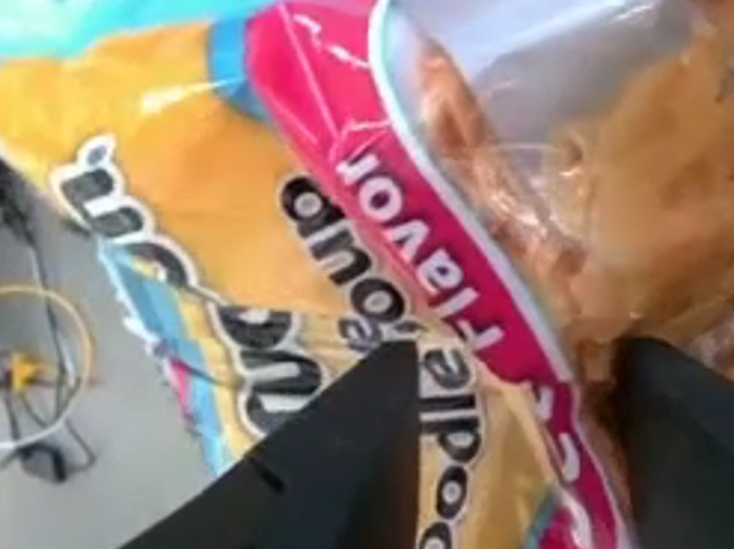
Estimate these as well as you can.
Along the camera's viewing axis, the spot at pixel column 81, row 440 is two hundred nine centimetres out.
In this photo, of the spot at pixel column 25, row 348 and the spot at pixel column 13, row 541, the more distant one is the spot at pixel column 13, row 541.
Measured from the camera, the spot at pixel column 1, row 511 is two hundred forty-nine centimetres away.
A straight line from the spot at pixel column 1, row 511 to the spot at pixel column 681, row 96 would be two hundred sixty-four centimetres long.
